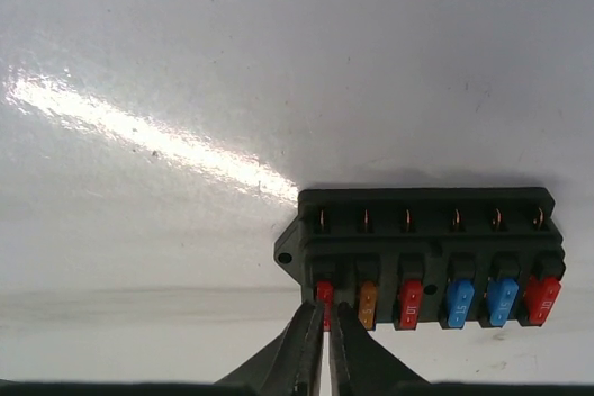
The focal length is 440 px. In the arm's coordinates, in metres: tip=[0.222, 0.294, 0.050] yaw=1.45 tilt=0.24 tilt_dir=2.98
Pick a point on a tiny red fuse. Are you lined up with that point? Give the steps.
Tiny red fuse: at (324, 288)
Where the gripper would land: (319, 248)
Offset right in the picture ≈ 0.002 m
Offset up in the picture ≈ 0.009 m, after correcting for the viewing angle (in raw pixels, the point is below the landing spot)
Picture right, in the arm's axes = (cos(yaw), sin(yaw)) = (cos(1.45), sin(1.45)) = (0.121, 0.993)
Picture up, in the arm's axes = (-sin(yaw), cos(yaw)) = (-0.993, 0.121)
Move = offset right × picture right + offset up × picture up = 0.002 × (0.121, 0.993) + 0.009 × (-0.993, 0.121) = (-0.009, 0.003) m
New position = tip + move = (0.222, 0.294) + (-0.009, 0.003) = (0.213, 0.297) m
Distance to move = √((-0.009)² + 0.003²) = 0.009 m
Lined up (within 0.02 m)? 0.009 < 0.02, so yes
